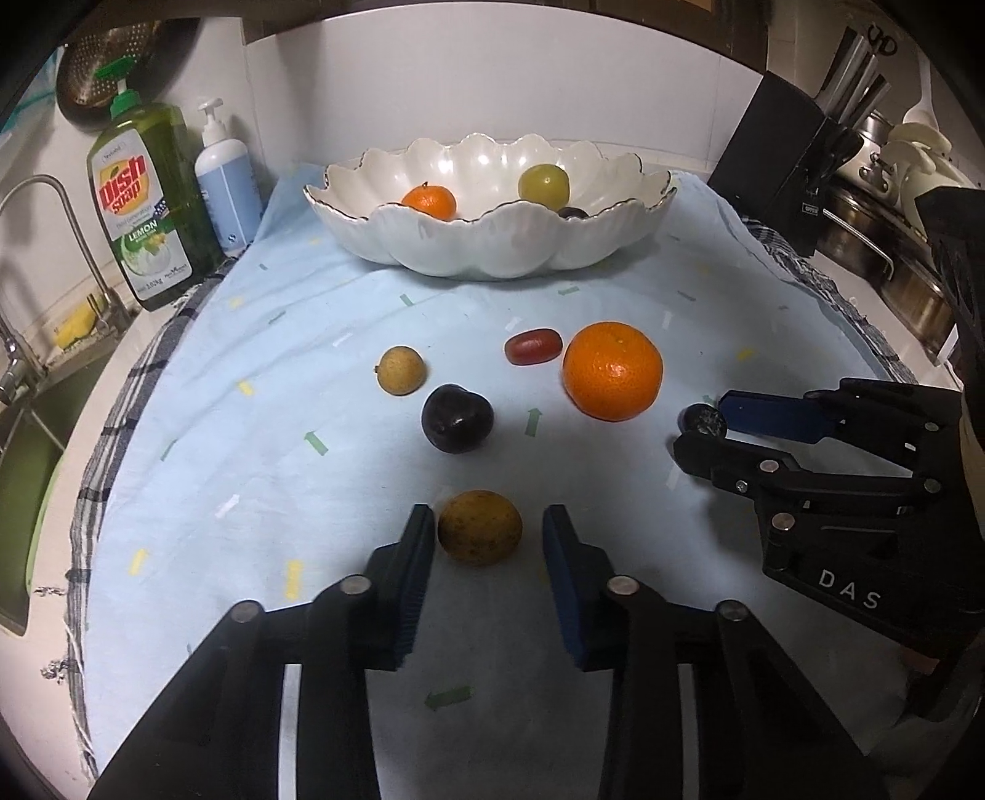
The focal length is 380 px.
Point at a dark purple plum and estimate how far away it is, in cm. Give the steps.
Position in the image: (456, 417)
Edges: (423, 406), (488, 435)
Size in the image = √((488 − 423)² + (435 − 406)²) = 71 px
True size ≈ 2.8 cm
Depth = focal length × true size / size in the image = 380 × 2.8 / 71 = 15.0 cm
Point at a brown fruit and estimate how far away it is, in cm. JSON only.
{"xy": [479, 534], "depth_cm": 11.4}
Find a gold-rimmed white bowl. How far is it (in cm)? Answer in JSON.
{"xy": [493, 247], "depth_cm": 18.2}
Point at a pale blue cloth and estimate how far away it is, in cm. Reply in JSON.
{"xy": [247, 444], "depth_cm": 15.6}
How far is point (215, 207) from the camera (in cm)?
26.0
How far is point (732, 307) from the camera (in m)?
0.223
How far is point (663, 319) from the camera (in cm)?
21.0
